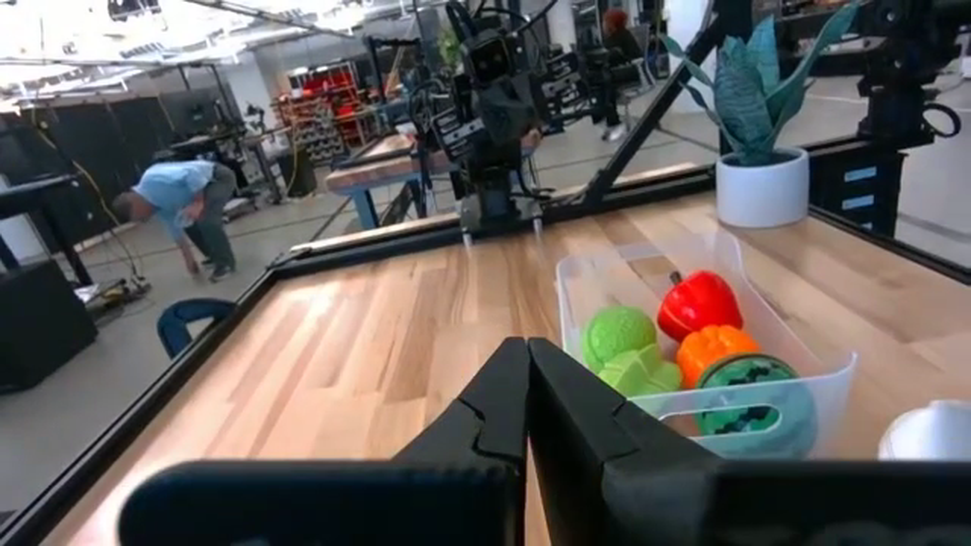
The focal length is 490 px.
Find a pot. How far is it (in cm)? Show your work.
Position in the image: (765, 185)
Edge pixels: (762, 164), (762, 226)
Span in pixels = 226 - 164 = 62 px
Physical span: about 7.2 cm
Distance from the camera = focal length * physical span / span in pixels = 490 * 7.2 / 62 = 56.9 cm
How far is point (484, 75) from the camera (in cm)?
55.0
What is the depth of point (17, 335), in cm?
261.3
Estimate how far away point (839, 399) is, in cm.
26.8
